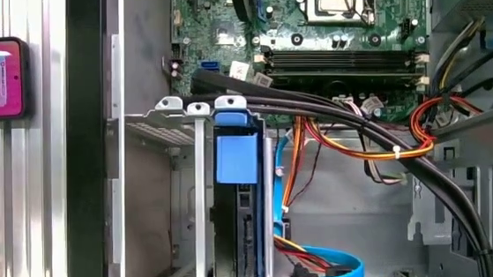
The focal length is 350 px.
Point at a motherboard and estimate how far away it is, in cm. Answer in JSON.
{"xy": [326, 34], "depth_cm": 33.1}
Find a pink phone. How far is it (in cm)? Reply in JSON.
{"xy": [14, 51], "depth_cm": 33.6}
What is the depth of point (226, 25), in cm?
33.1
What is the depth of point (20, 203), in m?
0.35
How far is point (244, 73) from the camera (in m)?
0.26
